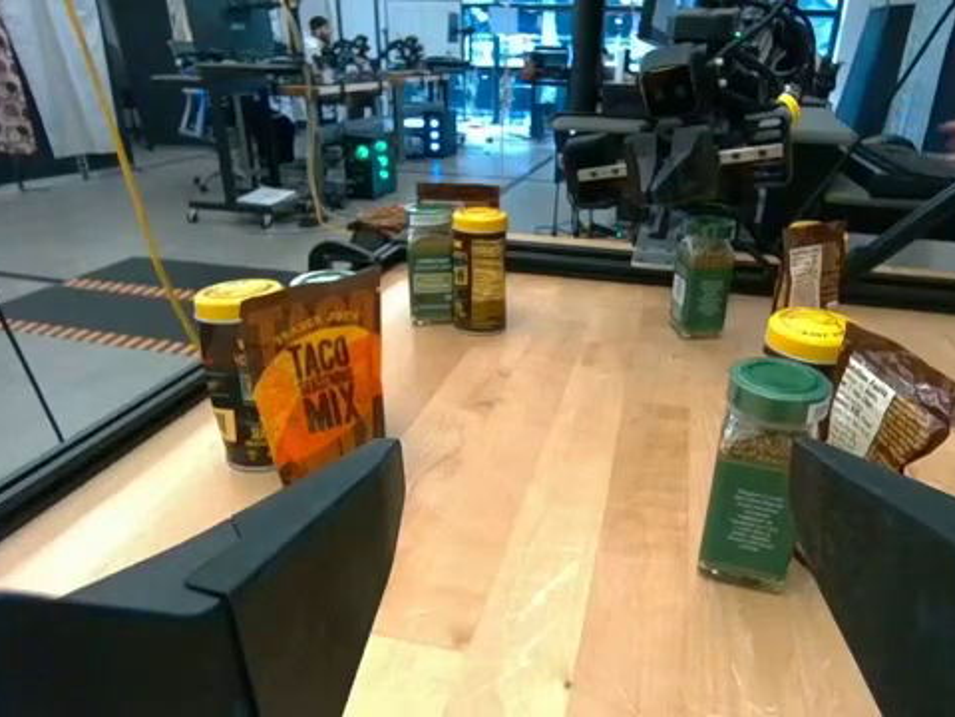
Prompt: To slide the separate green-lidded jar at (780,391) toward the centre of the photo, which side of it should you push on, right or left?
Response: right

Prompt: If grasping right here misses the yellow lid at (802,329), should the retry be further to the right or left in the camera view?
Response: right

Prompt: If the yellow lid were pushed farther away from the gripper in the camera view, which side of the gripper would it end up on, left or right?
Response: right

